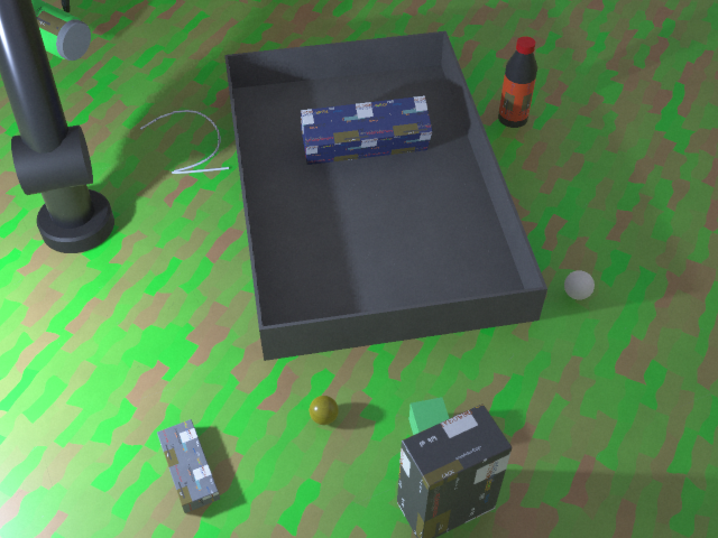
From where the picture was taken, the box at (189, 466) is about 1.10 m away.
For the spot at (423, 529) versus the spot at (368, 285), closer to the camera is the spot at (423, 529).
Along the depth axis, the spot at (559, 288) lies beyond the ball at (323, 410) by 0.17 m.
